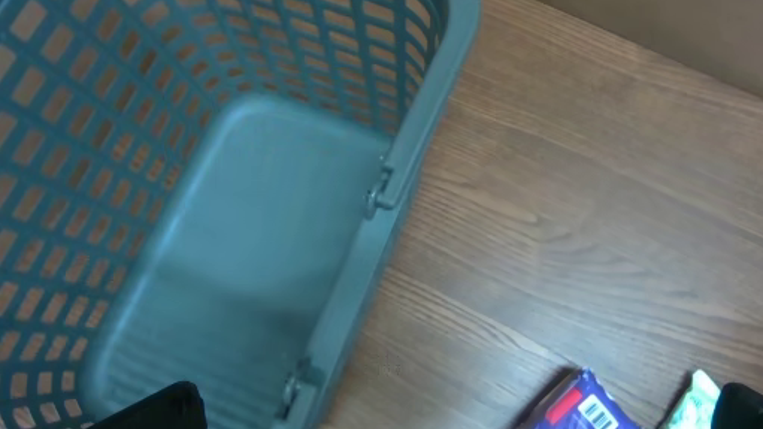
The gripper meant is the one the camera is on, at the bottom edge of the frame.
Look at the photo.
the barcode left or right of hand:
Right
TCP to the barcode along tool axis:
24.4cm
